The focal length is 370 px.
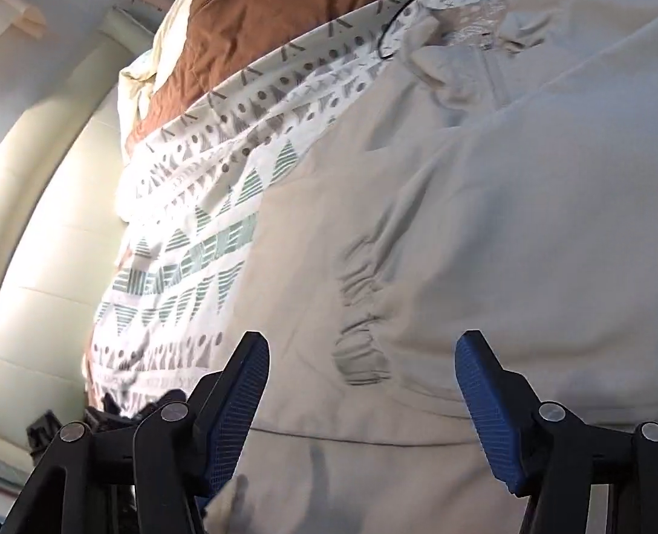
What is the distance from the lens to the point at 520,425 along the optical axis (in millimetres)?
70

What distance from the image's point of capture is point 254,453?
0.275m

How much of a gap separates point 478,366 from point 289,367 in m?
0.218

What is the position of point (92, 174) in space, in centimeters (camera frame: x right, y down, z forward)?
(-80.7, -29.5, 104.6)

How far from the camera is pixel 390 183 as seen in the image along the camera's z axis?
0.291 metres

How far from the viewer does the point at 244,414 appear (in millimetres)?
95

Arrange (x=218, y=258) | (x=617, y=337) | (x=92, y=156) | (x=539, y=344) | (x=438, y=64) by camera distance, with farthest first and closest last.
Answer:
(x=92, y=156) > (x=218, y=258) > (x=438, y=64) > (x=539, y=344) > (x=617, y=337)

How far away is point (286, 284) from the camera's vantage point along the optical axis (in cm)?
34.8

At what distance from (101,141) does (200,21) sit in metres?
0.805

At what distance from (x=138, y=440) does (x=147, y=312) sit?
27.52 inches

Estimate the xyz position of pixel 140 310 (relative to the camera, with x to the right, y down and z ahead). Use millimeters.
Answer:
(-391, 93, 697)

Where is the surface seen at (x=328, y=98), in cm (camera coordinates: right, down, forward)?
(-0.4, -24.2, 49.6)

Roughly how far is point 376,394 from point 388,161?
192 millimetres

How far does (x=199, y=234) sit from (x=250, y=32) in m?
0.356

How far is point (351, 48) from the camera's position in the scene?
19.58 inches

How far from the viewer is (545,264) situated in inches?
6.74

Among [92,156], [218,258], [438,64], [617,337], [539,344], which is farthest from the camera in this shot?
[92,156]

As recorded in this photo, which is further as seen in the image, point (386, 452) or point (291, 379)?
point (291, 379)

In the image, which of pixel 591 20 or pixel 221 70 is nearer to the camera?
pixel 591 20

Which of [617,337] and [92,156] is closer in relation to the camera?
[617,337]

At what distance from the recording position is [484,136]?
0.239 meters

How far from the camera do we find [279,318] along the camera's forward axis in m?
0.333

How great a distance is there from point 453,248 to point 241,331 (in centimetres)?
23.5
